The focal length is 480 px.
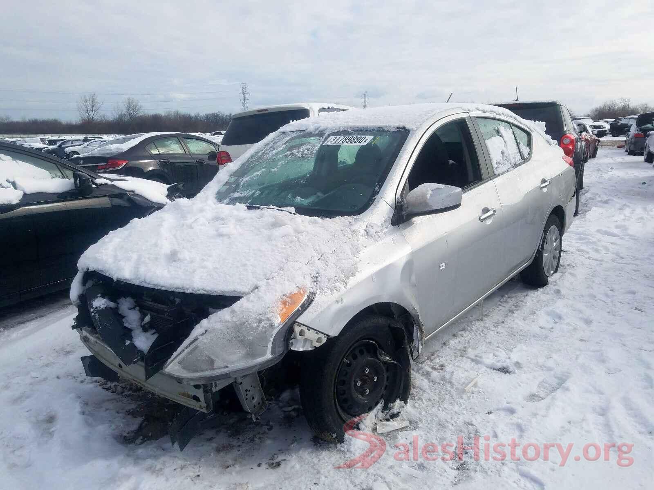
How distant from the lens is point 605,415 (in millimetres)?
2703

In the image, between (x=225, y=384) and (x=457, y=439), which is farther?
(x=457, y=439)

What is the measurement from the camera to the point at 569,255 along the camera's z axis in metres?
5.72

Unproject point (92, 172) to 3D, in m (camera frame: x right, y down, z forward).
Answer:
(-2.53, -0.78, 5.21)

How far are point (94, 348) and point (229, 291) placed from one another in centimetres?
109

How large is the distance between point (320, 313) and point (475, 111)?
95.5 inches

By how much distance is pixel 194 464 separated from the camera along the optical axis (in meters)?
2.48

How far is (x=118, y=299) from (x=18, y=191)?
246 centimetres

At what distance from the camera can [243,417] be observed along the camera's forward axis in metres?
2.89

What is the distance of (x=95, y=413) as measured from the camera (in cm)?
294

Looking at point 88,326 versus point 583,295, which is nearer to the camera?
point 88,326

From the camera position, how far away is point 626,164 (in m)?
16.0

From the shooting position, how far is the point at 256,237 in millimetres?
2619

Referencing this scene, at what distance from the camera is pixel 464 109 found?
3689mm

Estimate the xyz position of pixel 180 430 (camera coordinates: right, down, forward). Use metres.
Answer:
(-0.69, 0.87, 2.27)

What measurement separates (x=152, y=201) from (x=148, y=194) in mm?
119

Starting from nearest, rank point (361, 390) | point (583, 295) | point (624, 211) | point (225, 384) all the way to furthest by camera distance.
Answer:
point (225, 384)
point (361, 390)
point (583, 295)
point (624, 211)

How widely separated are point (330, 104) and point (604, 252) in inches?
183

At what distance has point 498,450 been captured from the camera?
251cm

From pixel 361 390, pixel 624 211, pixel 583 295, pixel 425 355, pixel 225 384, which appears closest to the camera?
pixel 225 384

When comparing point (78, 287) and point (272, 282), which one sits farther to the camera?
point (78, 287)

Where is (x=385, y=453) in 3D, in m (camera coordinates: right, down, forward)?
(0.31, 1.09, 2.53)

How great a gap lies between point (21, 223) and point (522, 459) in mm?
4274
